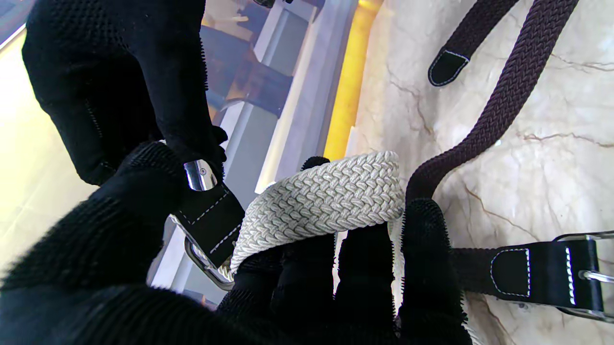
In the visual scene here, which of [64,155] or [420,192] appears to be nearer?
[420,192]

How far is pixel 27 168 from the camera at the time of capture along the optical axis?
370mm

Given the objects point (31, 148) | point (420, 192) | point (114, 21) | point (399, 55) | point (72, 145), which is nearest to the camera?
point (114, 21)

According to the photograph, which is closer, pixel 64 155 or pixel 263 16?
pixel 64 155

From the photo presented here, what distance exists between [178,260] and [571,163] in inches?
17.44

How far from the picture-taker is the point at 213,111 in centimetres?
50.1

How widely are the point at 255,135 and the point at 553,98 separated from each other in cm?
43.0

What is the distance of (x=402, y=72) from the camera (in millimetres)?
443

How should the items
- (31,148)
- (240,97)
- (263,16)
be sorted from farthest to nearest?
1. (263,16)
2. (240,97)
3. (31,148)

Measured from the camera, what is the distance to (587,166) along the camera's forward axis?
0.14m

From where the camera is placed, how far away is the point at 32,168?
372 millimetres

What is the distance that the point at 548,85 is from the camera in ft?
0.59

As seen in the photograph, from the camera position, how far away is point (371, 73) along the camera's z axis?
0.62 meters

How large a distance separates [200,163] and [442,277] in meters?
0.11

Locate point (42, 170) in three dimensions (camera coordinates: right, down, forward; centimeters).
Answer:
(-37.4, -1.6, 37.6)

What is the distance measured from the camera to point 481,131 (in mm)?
196

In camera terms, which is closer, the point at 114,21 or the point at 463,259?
the point at 114,21

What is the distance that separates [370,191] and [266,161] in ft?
1.39

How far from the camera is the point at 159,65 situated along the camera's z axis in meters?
0.10

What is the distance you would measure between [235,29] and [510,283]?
25.57 inches

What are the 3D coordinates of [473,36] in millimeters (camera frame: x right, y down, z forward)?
(172, -144, 257)

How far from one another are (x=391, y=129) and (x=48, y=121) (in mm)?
536

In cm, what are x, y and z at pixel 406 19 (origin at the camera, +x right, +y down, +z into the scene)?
(20.3, -31.0, 49.8)
